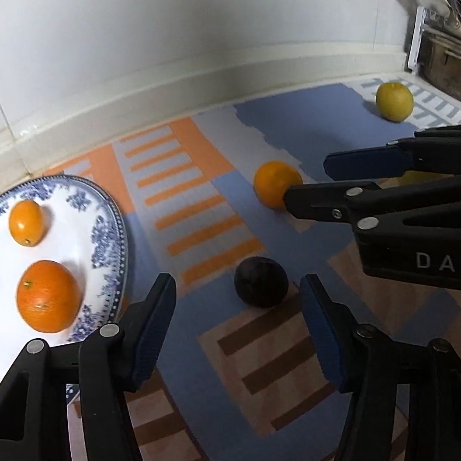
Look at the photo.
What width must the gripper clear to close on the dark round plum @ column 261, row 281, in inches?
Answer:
1.1 in
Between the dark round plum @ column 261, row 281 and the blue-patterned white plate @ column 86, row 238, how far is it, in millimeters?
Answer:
119 mm
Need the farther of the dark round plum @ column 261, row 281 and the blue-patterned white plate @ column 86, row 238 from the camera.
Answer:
the blue-patterned white plate
